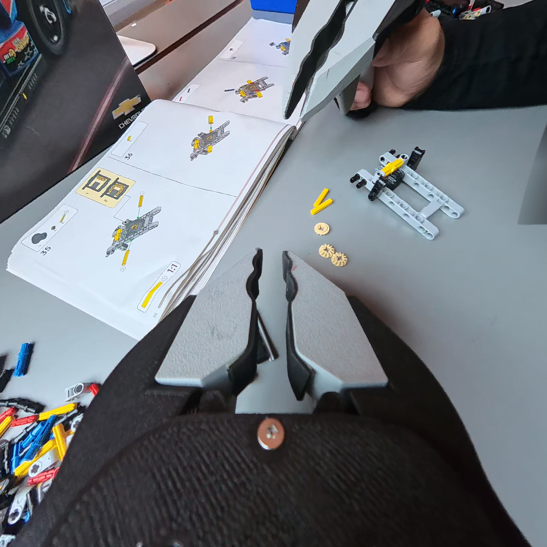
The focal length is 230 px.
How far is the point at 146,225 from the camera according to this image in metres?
0.224

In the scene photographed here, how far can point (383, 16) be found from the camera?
0.150 m

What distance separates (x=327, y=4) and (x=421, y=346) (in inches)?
9.92

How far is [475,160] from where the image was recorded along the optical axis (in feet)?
0.731

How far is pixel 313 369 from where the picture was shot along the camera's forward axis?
0.220 ft

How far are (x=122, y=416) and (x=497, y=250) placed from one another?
0.827 feet

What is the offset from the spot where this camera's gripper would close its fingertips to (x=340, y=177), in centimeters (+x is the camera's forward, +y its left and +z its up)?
(7.8, -6.8, 8.2)

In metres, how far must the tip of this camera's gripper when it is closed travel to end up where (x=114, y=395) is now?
0.111

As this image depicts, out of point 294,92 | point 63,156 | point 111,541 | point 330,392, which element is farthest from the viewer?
point 63,156

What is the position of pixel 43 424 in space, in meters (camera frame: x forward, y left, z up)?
(0.152, 0.153, -0.100)

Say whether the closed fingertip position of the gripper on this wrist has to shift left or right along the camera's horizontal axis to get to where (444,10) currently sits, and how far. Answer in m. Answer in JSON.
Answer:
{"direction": "right", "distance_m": 0.207}

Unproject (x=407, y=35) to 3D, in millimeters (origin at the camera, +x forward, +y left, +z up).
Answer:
(187, -109, 193)

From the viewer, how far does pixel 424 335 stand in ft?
0.519

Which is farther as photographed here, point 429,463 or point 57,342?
point 57,342

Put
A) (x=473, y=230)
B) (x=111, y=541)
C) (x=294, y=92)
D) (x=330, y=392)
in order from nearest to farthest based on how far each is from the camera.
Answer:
(x=111, y=541), (x=330, y=392), (x=294, y=92), (x=473, y=230)

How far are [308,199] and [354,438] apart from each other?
0.204 meters

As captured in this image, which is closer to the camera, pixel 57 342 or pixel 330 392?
pixel 330 392

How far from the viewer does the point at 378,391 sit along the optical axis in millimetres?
62

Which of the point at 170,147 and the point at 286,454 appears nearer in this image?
the point at 286,454

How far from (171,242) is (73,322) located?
0.101 meters

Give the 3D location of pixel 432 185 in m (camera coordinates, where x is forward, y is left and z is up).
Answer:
(0.200, -0.139, 0.076)

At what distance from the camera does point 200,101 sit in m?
0.308

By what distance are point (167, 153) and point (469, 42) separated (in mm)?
322

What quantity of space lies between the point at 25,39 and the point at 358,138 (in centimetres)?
32.4

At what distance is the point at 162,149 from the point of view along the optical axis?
26.6 cm

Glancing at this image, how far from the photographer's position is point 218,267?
19.9cm

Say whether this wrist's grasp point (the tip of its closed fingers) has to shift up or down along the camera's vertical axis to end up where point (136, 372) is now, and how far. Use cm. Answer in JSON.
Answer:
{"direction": "down", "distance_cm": 4.3}
